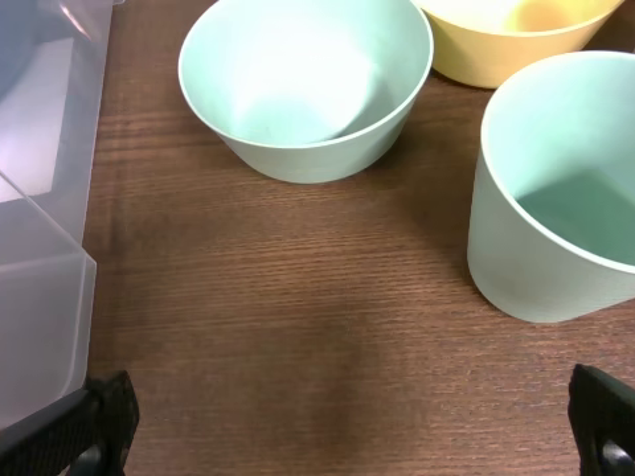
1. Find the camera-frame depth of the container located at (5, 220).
Close to 6.5in.
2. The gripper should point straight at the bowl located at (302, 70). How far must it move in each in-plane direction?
You'd go 1.0in to the left and 2.2in up.
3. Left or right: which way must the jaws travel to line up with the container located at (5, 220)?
Easy: left.
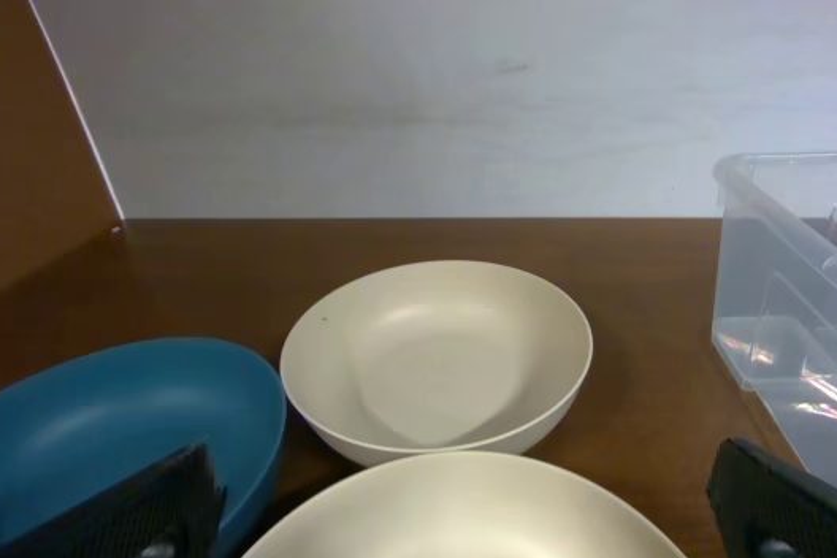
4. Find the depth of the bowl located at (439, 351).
Close to 15.7in.
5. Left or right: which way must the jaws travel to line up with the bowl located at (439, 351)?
Easy: left.
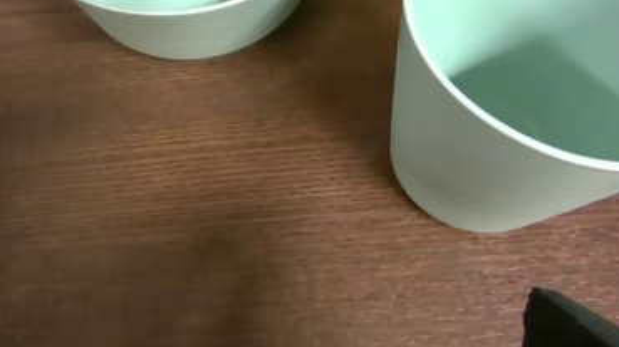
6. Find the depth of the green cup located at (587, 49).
Close to 6.4in.
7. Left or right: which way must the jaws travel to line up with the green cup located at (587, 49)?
Easy: right.
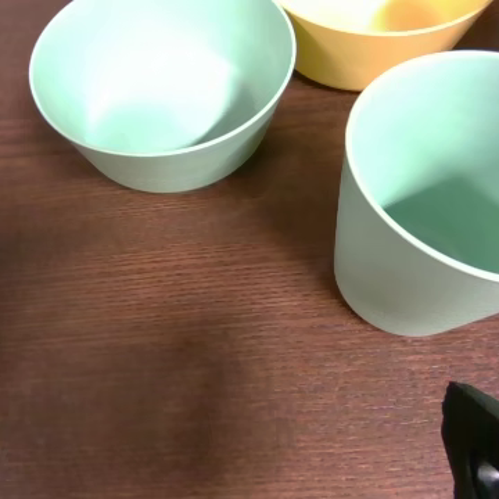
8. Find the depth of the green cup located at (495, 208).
Close to 6.5in.
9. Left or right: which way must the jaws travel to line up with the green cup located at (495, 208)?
Easy: right.
